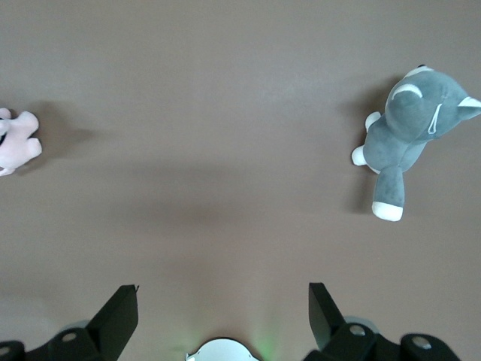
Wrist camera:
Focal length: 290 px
Current distance from fingertips to the puppy plush near x=426, y=104?
44.5 centimetres.

